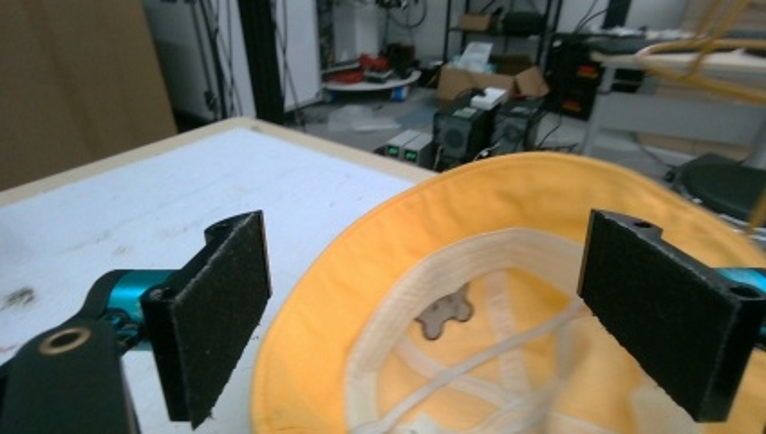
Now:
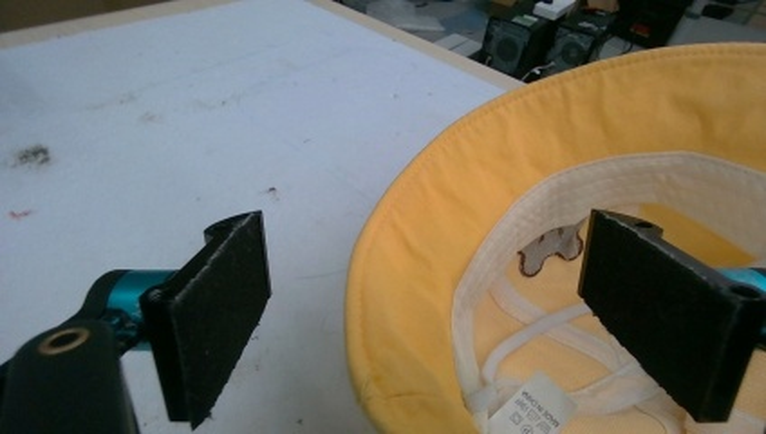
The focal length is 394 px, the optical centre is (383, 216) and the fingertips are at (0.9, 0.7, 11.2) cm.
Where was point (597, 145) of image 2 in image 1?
[453, 231]
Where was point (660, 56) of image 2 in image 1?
[480, 166]
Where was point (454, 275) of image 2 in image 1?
[345, 344]
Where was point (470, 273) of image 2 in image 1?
[362, 342]
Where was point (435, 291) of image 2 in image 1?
[328, 358]
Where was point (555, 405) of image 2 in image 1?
out of view
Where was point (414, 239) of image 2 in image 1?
[312, 321]
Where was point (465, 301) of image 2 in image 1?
[361, 364]
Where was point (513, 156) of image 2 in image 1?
[391, 248]
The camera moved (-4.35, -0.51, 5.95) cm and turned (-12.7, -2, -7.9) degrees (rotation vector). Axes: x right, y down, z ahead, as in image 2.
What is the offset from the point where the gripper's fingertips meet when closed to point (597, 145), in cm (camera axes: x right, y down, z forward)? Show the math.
Match in image 1: (453, 231)
Lens distortion: small
Corrected for the turn = (453, 231) rotated by (12.7, 2, 7.9) degrees = (472, 154)
Parallax in x = 472 - 597 = -125 px
Pixels from centre = 472 - 383 = 89 px
Depth = (focal length · move right - pixels from centre · move ahead) / parallax = (394 · (-4.35) - 89 · 5.95) / (-125) = (-1713.9 - 529.55) / (-125) = -2243.45 / (-125) = 17.9 cm
Right of the camera = (x - centre x) · depth / focal length = (597 - 383) · 17.9 / 394 = 9.7 cm
Down from the camera = (y - centre y) · depth / focal length = (145 - 216) · 17.9 / 394 = -3.2 cm
From the fingertips = (right, down, depth) - fingertips = (9.7, -3.2, 17.9) - (0.9, 0.7, 11.2) = (8.8, -3.9, 6.7) cm
Between the fingers? no
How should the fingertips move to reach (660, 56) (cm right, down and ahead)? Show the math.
Match in image 1: (480, 166)
Lens distortion: small
Corrected for the turn = (480, 166) rotated by (12.7, 2, 7.9) degrees = (513, 89)
Parallax in x = 513 - 660 = -147 px
Pixels from centre = 513 - 383 = 130 px
Depth = (focal length · move right - pixels from centre · move ahead) / parallax = (394 · (-4.35) - 130 · 5.95) / (-147) = (-1713.9 - 773.5) / (-147) = -2487.4 / (-147) = 16.9 cm
Right of the camera = (x - centre x) · depth / focal length = (660 - 383) · 16.9 / 394 = 11.9 cm
Down from the camera = (y - centre y) · depth / focal length = (56 - 216) · 16.9 / 394 = -6.9 cm
From the fingertips = (right, down, depth) - fingertips = (11.9, -6.9, 16.9) - (0.9, 0.7, 11.2) = (11.0, -7.6, 5.7) cm
Between the fingers? no
